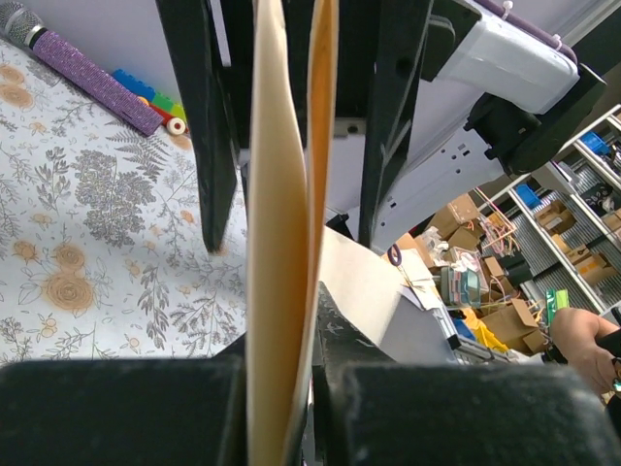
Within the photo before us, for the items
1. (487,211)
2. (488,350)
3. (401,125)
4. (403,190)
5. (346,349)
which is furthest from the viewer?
(487,211)

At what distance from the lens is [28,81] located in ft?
1.765

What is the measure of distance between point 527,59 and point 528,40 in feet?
0.052

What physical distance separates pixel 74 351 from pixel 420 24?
0.371m

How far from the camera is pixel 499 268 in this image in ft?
11.618

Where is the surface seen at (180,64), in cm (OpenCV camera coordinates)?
(-5.6, -7.2, 17.9)

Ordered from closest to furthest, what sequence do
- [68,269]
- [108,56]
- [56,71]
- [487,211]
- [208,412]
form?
[208,412]
[68,269]
[56,71]
[108,56]
[487,211]

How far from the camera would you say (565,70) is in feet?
1.282

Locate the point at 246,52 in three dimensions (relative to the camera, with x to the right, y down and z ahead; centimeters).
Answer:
(-3.1, -8.8, 20.5)

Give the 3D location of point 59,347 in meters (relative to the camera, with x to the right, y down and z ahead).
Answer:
(-0.217, 0.099, 0.357)

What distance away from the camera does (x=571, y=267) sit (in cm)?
357.8

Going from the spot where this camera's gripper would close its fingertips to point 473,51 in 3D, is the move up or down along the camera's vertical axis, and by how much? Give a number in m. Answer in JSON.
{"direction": "up", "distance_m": 0.165}

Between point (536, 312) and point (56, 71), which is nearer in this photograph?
point (56, 71)

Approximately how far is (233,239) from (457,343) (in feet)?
1.907

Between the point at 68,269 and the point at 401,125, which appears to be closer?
the point at 401,125

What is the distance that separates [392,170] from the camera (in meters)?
0.201

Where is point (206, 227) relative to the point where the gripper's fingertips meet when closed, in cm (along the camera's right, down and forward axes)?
(-4.5, -2.3, 3.6)

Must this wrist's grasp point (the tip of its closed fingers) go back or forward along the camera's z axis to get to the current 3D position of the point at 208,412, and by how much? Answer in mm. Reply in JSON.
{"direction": "back", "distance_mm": 118}

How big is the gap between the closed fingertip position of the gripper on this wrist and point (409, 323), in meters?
0.757

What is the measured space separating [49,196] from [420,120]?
0.643 m

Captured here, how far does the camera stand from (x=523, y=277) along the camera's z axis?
3566 mm

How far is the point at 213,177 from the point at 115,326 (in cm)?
29.3

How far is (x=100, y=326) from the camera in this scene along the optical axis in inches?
15.53

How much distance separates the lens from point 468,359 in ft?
3.084

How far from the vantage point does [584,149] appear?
371.8 cm

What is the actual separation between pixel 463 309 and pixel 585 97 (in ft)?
9.308

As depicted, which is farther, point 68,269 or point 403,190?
point 403,190
